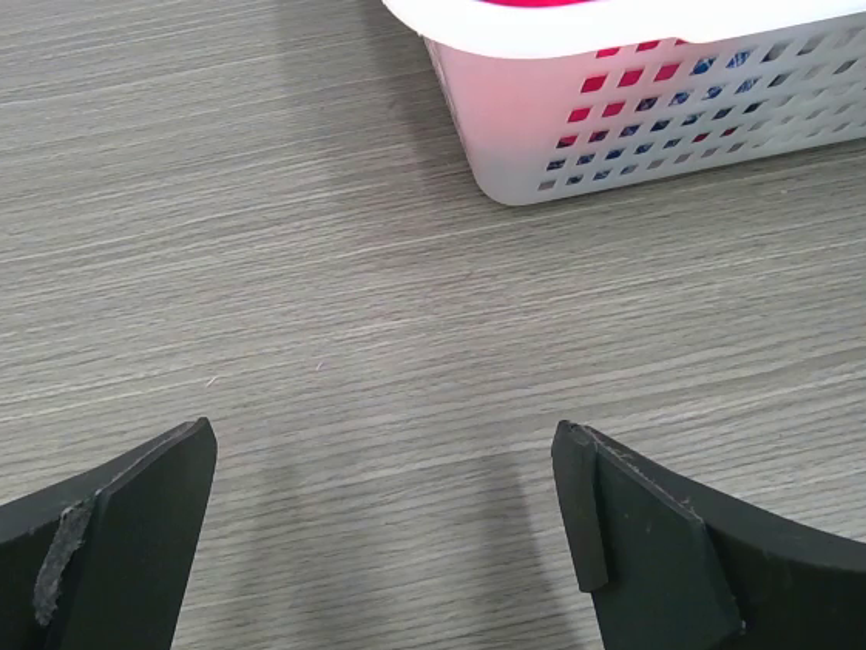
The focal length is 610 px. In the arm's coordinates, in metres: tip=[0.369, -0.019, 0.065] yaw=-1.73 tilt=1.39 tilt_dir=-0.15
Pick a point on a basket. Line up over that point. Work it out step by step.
Basket: at (579, 99)
Spot straight below the gripper: (396, 502)
Error right in the image ~ 0.058 m
Error up in the image ~ 0.095 m
Image right, in the arm's axes = (cos(yaw), sin(yaw)) = (cos(-1.73), sin(-1.73)) = (-0.159, -0.987)
Image up, in the arm's axes = (-sin(yaw), cos(yaw)) = (0.987, -0.159)
Move = error right * image right + error up * image up = 0.058 * (-0.159, -0.987) + 0.095 * (0.987, -0.159) = (0.085, -0.072) m
New position = tip + move = (0.369, -0.019) + (0.085, -0.072) = (0.454, -0.091) m
Length of the move = sqrt(0.085**2 + (-0.072)**2) = 0.111 m
Lined up before moving (within 0.02 m)? 0.111 >= 0.02, so no
